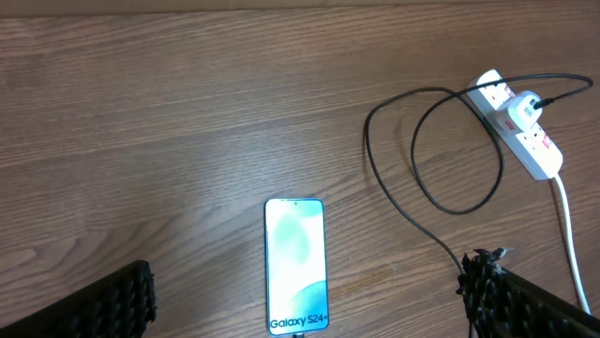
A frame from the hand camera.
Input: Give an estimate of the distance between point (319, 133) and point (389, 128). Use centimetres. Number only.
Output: 11.3
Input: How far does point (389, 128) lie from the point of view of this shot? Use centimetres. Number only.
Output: 45.4
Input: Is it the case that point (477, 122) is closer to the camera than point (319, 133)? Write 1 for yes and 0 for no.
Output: 0
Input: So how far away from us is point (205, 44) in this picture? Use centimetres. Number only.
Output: 39.5
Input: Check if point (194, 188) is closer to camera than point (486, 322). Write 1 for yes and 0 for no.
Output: 0
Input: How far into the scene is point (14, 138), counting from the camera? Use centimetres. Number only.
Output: 31.7
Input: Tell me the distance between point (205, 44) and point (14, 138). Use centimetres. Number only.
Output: 23.3
